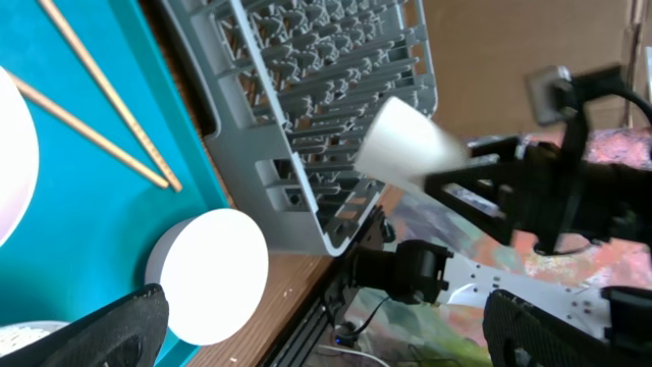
Question: Along the approach vector, what's the offset from the TCP to the chopstick at (94,66)? I need it in cm.
Answer: Around 19.8 centimetres forward.

Question: which direction should the robot hand go, and how much, to face the chopstick at (94,66) straight on
I need it in cm.
Answer: That's 18.1 centimetres to the left and 4.2 centimetres up.

